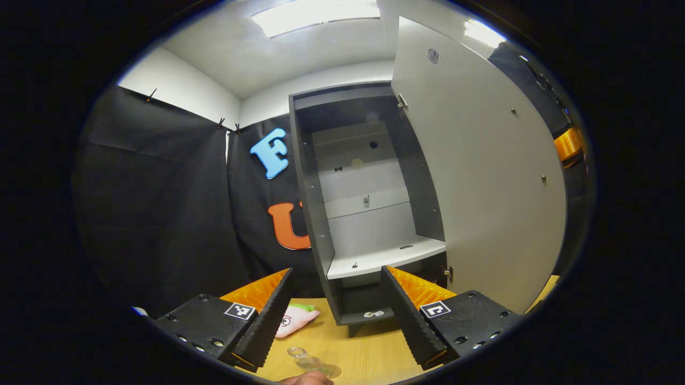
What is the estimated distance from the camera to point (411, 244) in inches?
20.34

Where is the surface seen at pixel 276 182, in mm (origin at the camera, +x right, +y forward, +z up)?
(-361, 902, 78)

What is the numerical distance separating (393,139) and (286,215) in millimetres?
659

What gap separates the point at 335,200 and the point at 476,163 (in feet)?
1.692

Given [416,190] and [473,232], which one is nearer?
[473,232]

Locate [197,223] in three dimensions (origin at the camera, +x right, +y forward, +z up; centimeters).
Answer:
(-72.3, 62.1, -16.5)

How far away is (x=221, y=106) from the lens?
1.235 m

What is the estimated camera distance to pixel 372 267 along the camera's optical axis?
1.255 ft

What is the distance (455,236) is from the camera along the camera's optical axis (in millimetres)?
337

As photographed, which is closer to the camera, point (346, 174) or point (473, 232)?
point (473, 232)

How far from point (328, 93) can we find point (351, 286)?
817 millimetres

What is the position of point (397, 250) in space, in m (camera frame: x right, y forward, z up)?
(0.176, 0.485, -0.196)

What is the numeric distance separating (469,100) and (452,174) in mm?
190

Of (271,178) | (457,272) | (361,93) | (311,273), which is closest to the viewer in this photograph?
(457,272)

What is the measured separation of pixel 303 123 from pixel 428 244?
632 millimetres

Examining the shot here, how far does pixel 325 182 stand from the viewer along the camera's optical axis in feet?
2.246

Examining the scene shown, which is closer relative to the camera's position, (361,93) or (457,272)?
(457,272)

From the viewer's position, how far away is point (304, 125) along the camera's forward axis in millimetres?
607

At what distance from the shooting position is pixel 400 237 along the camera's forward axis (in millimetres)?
627

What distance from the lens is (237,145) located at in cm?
96.3

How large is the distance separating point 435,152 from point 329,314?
31.63 inches

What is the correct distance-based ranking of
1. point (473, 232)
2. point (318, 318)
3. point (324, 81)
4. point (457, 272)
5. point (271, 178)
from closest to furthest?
point (473, 232), point (457, 272), point (318, 318), point (271, 178), point (324, 81)

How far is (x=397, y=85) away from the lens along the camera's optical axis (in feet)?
1.408
